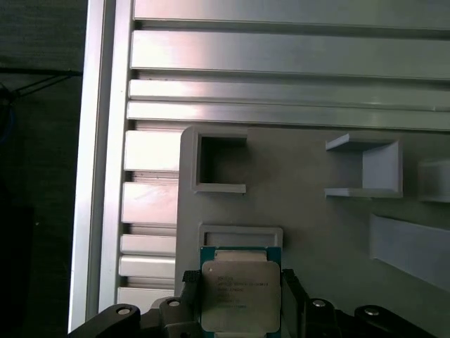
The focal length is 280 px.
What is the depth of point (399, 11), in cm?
21.6
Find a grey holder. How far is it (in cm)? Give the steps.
Location: (382, 154)
Edges: (363, 196), (364, 138)
Apparent size = √((364 − 363)² + (196 − 138)²) = 58 px
Real size ≈ 3.5 cm
Depth = focal length × real size / apparent size = 280 × 3.5 / 58 = 16.9 cm
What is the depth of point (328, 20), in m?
0.217
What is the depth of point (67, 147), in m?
1.077
